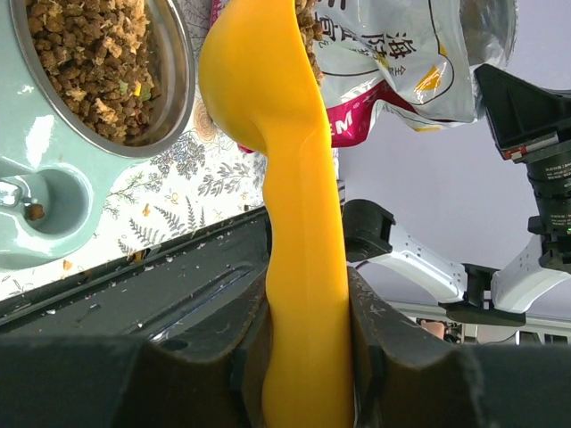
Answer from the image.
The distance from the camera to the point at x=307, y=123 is 4.9in.
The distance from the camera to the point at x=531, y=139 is 14.0in.
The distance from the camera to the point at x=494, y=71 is 14.0in.
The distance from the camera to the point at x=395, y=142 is 32.9in.
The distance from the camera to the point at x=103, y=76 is 9.4in.
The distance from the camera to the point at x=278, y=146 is 4.9in.
